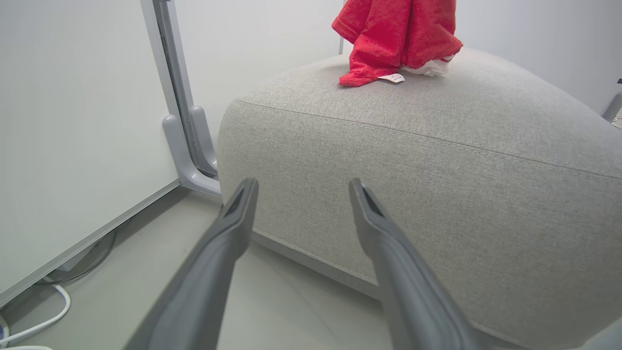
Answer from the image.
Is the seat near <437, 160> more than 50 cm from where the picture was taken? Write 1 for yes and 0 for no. 0
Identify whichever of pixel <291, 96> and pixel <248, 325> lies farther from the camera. Pixel <248, 325>.
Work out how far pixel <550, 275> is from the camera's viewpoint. 21.4 cm.
